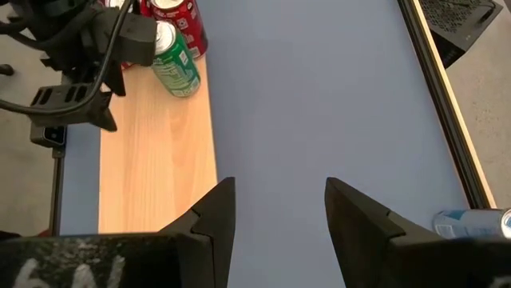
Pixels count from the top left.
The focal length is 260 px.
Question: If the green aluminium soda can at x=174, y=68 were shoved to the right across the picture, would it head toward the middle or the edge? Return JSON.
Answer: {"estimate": "the middle"}

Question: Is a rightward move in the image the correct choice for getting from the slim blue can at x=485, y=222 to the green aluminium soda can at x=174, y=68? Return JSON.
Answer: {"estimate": "no"}

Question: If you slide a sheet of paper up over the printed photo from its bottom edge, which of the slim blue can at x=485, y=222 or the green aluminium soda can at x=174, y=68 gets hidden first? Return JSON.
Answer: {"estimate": "the slim blue can"}

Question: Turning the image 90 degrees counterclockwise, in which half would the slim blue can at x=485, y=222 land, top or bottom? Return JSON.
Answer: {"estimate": "top"}

